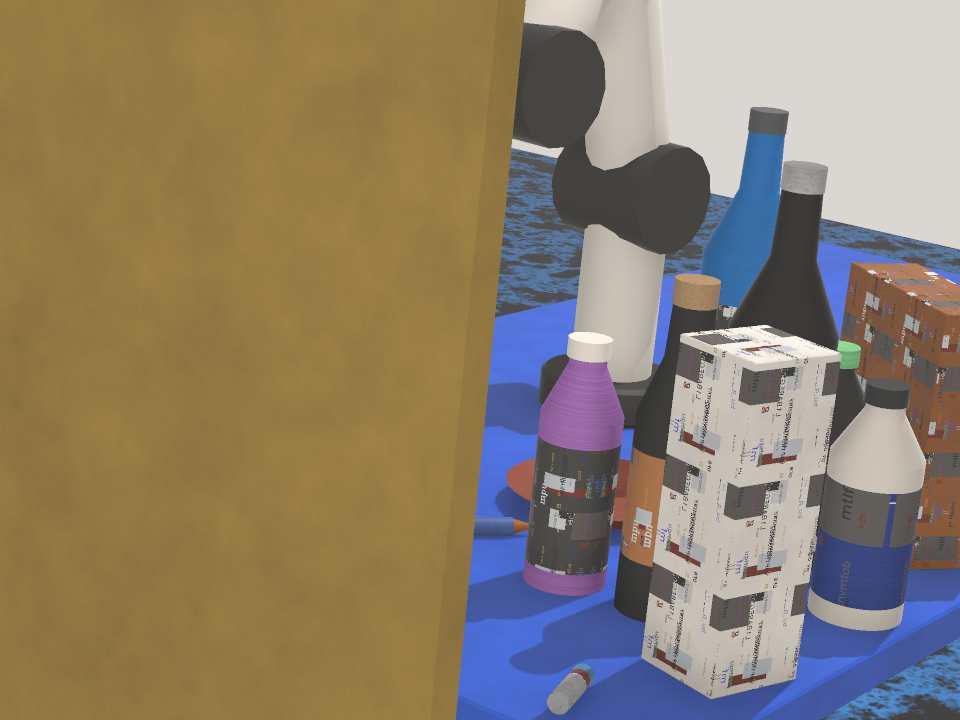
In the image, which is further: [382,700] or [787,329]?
[787,329]

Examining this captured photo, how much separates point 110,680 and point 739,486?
39.2cm

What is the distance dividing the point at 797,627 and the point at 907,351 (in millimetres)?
309

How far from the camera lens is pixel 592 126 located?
1812 millimetres

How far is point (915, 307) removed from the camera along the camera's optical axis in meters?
1.57

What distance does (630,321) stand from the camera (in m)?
1.85

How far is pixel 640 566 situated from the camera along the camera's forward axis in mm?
1431

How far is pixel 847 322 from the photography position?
1.68m

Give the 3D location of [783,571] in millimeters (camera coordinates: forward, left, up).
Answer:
(1334, -188, -131)

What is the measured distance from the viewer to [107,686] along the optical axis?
1148 mm

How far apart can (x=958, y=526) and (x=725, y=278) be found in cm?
26.5

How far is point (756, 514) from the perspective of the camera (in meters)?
1.30

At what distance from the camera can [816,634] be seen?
1446 millimetres

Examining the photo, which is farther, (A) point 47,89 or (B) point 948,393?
(B) point 948,393

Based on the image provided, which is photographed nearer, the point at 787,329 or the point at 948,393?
the point at 787,329

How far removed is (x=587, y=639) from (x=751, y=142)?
0.47 m

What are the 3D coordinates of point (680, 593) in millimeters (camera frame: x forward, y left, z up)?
(1341, -125, -146)
